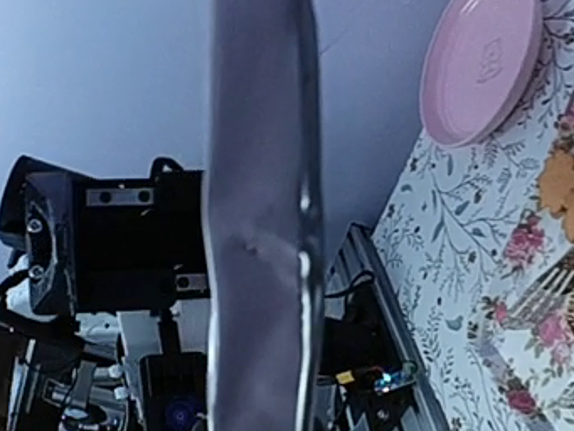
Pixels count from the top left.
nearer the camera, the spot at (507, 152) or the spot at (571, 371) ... The spot at (571, 371).
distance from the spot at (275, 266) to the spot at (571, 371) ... 33.9 cm.
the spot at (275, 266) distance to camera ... 6.6 cm.
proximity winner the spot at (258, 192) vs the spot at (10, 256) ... The spot at (258, 192).
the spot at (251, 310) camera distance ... 6.6 cm.
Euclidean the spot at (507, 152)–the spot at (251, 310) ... 45.8 cm.
